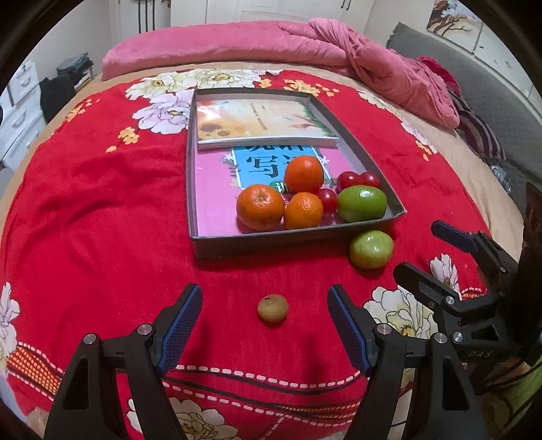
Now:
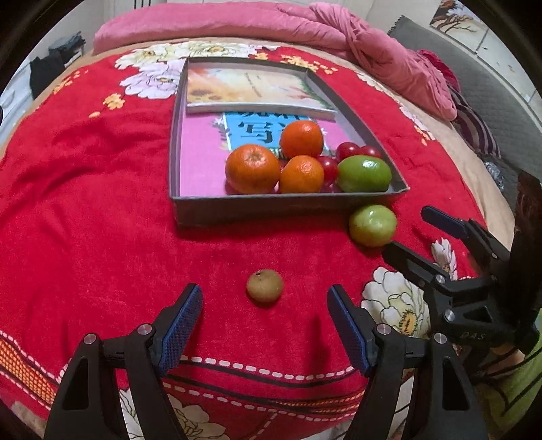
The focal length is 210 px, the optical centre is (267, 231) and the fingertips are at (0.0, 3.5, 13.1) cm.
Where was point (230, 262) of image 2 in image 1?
[244, 289]
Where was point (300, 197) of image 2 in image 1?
[301, 232]
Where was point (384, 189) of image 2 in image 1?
[380, 216]
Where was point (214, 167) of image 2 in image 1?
[226, 204]
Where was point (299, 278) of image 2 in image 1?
[303, 301]
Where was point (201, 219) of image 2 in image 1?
[217, 252]
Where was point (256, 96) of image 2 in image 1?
[262, 128]
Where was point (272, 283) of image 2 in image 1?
[278, 306]
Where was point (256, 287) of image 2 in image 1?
[265, 310]
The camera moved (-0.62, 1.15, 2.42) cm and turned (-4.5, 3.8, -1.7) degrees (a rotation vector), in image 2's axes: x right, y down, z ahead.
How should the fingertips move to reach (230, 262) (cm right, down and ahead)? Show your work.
Match in image 1: (244, 289)
Lens distortion: small
With the camera's turn undone = (244, 289) rotated by (4.5, -3.8, 1.7) degrees = (229, 271)
Shift in y = 271 - 262 = 9 px, too small to triangulate
Depth by eye ~ 14.2 cm
Right of the camera = (x - centre x) * depth / focal length = (230 - 267) * 14.2 / 210 = -2.5 cm
Down from the camera = (y - centre y) * depth / focal length = (262 - 231) * 14.2 / 210 = 2.1 cm
Offset = (right, down, depth) - fingertips = (-2.5, 2.1, 14.2) - (0.0, 3.5, 13.1) = (-2.5, -1.4, 1.1) cm
Is that point where the fingertips would close? no
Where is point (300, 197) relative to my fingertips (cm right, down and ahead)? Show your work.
Match in image 1: (301, 232)
Lens distortion: small
With the camera's turn undone = (301, 232) rotated by (4.5, -3.8, 1.7) degrees = (287, 216)
Shift in y = 216 - 197 = 19 px
Pixels from centre = 216 - 231 = -15 px
Depth = (focal length * move down - pixels from centre * move ahead) / shift = (210 * 1.15 - (-15) * 2.42) / 19 = (241.5 - (-36.3)) / 19 = 277.8 / 19 = 14.6 cm
Right of the camera ~ 2.4 cm
Down from the camera ~ -2.5 cm
Offset = (right, down, depth) - fingertips = (2.4, -2.5, 14.6) - (0.0, 3.5, 13.1) = (2.4, -6.0, 1.5) cm
Is that point where the fingertips would close? no
